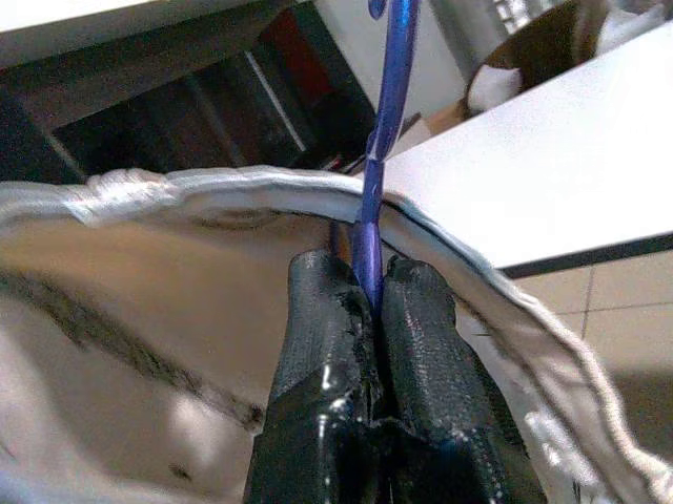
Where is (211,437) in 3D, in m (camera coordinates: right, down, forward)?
(-0.061, 0.090, 0.199)

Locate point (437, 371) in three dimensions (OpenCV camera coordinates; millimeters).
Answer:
(14, 18, 60)

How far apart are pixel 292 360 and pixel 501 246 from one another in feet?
1.377

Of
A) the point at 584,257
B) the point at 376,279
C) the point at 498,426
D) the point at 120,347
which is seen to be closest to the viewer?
the point at 498,426

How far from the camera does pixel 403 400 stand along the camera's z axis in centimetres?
6.0

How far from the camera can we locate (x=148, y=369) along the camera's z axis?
0.601 ft

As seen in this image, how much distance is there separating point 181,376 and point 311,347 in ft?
0.502

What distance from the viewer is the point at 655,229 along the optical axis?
0.323 meters

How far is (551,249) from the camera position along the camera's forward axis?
0.385m

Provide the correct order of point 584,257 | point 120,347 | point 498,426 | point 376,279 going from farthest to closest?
point 584,257 > point 120,347 > point 376,279 > point 498,426

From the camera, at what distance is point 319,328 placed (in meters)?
0.067

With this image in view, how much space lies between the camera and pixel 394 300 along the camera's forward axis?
3.00 inches

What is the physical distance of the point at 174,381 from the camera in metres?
0.192

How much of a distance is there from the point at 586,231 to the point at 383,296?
36.4 cm

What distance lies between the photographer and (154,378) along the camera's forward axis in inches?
7.33

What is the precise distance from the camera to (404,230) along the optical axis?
4.37 inches

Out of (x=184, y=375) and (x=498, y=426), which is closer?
(x=498, y=426)

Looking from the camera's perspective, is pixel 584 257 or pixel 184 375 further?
pixel 584 257

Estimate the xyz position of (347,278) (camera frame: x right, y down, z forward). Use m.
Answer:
(0.001, 0.006, 0.081)

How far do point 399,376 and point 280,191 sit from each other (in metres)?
0.057

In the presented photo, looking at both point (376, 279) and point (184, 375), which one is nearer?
point (376, 279)
